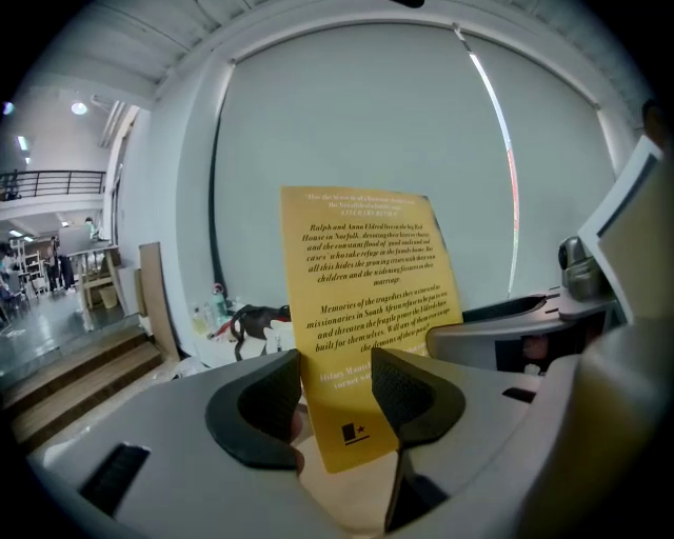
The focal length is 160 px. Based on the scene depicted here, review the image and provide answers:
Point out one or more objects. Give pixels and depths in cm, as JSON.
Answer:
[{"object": "cover", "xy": [368, 284], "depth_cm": 11.2}]

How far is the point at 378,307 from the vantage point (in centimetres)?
11.1

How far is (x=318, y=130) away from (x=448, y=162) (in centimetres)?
62.2

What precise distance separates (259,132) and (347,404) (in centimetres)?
117.8

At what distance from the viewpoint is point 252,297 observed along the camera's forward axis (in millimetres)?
959

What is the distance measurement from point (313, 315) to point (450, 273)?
14.1 cm

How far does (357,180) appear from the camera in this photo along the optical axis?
2.120 feet

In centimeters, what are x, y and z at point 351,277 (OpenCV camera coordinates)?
(1.1, 0.4, 11.1)

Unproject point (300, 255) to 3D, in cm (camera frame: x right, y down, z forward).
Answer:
(-2.4, -1.1, 10.8)

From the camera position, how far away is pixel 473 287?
1.917ft

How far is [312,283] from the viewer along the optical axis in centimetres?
10.6

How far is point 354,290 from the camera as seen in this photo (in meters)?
0.110

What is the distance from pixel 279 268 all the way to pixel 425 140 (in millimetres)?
959

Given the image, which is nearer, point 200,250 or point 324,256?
point 324,256

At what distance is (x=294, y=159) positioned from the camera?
2.272 feet

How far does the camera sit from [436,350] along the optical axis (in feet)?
0.344

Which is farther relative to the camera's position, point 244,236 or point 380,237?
point 244,236

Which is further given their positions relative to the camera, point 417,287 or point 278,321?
point 278,321
